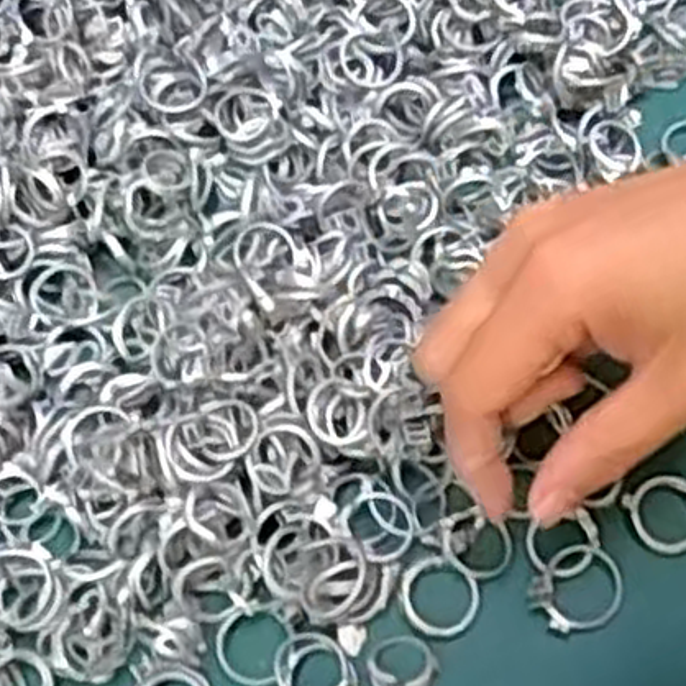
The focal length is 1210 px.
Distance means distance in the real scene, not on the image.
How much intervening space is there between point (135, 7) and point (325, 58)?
0.069 metres

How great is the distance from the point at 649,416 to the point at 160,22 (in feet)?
0.741

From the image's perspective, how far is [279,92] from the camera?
412 mm

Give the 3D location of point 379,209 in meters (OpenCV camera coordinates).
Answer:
(0.012, -0.044, 0.393)

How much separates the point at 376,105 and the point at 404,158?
0.026 m

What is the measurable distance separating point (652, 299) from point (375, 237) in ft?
0.433

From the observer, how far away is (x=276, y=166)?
40.5 centimetres

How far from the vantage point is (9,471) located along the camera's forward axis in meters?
0.364

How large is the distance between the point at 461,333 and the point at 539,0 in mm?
167

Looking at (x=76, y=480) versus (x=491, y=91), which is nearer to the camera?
(x=76, y=480)

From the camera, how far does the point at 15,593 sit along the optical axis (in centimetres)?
35.7

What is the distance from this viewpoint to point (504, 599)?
1.137ft

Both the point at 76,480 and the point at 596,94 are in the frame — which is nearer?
the point at 76,480

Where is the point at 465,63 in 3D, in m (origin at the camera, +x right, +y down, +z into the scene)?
(0.042, -0.097, 0.414)

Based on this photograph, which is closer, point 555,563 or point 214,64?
point 555,563

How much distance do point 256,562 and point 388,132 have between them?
150mm

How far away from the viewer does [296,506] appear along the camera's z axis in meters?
0.349

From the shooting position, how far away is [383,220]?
1.298ft

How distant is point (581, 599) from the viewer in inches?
13.49

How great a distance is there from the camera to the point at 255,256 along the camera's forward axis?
38.1 cm

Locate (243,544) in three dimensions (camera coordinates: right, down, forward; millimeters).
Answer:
(-28, 56, 344)
